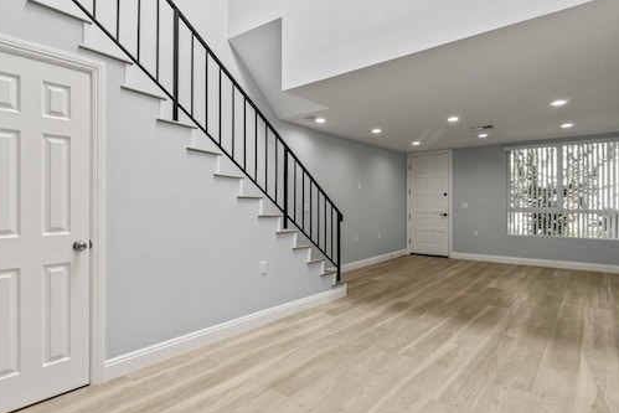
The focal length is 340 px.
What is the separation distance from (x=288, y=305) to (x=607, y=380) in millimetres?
2567

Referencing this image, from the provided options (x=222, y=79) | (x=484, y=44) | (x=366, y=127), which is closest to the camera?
(x=484, y=44)

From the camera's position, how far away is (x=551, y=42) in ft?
8.21

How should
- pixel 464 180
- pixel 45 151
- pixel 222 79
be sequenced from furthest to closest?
pixel 464 180
pixel 222 79
pixel 45 151

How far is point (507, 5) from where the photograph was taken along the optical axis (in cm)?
231

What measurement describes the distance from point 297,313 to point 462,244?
4793mm

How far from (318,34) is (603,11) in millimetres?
2211

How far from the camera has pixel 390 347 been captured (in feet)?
9.16

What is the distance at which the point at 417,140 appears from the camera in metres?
6.35

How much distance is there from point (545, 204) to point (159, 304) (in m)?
6.58

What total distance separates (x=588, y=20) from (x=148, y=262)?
341cm

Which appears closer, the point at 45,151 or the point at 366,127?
the point at 45,151

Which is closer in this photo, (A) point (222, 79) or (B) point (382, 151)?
(A) point (222, 79)

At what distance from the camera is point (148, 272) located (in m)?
2.49

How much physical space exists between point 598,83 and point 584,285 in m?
2.94

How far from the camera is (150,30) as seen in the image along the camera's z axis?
3746 mm

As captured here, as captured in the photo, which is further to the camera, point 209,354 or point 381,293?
point 381,293

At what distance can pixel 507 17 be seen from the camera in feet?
7.55

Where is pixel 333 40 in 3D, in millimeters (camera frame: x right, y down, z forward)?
(228, -1570, 3239)

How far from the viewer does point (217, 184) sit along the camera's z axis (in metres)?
2.90

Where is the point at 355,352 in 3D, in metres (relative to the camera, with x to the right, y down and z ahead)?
(0.37, 1.15, 2.71)

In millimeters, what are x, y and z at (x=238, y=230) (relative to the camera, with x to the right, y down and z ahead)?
(-622, 208, 3075)

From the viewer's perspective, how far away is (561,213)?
6.05m
